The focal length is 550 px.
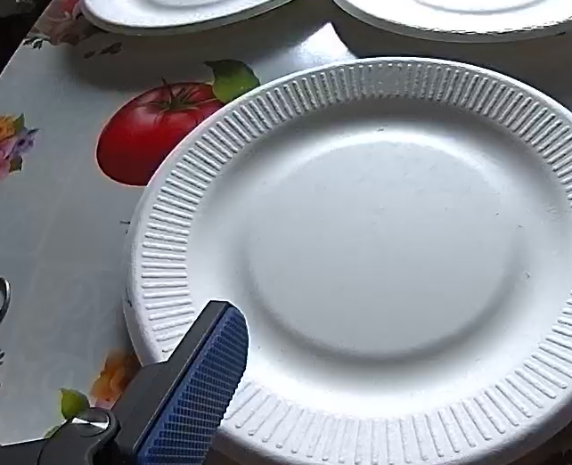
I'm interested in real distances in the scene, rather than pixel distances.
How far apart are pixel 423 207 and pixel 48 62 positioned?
24.4 centimetres

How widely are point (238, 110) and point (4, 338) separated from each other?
0.135 metres

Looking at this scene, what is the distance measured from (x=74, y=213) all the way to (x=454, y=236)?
0.156 meters

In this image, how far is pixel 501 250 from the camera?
0.566 feet

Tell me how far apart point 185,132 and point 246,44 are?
6.7 centimetres

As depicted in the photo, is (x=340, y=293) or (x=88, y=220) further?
(x=88, y=220)

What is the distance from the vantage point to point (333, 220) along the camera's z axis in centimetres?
19.5

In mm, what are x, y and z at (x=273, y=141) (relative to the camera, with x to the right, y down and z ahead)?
(-5, -37, 220)

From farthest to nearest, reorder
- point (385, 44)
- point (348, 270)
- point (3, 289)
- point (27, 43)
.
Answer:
point (27, 43) → point (385, 44) → point (3, 289) → point (348, 270)

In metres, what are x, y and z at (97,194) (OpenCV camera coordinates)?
(-0.083, -0.014, 0.228)

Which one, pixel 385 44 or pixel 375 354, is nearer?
pixel 375 354

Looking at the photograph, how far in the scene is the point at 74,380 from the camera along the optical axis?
0.177 metres

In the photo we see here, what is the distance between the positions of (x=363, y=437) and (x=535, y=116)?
13.7cm

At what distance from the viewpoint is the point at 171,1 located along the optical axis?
0.309 meters

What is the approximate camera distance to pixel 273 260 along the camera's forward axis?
0.190 metres

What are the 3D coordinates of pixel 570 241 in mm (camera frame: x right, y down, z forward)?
(92, 5, 162)

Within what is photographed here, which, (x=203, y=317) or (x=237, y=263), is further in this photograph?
(x=237, y=263)

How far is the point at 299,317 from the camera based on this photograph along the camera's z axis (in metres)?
0.174

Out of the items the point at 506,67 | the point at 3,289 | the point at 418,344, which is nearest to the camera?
the point at 418,344

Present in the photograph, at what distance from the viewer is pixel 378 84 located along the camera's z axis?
0.736 feet

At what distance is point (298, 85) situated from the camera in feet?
0.756

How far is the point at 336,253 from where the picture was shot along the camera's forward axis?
0.612ft

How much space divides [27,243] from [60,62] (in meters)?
0.136
